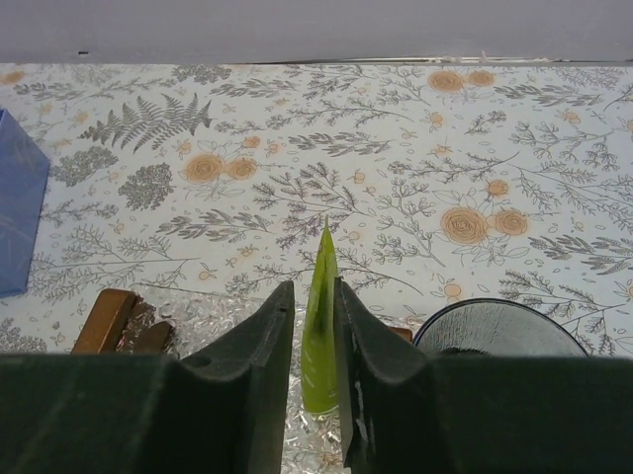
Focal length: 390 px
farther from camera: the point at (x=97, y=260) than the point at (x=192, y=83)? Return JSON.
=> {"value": false}
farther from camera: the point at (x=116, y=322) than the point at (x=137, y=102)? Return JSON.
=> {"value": false}
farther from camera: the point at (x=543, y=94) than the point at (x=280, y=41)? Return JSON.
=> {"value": false}
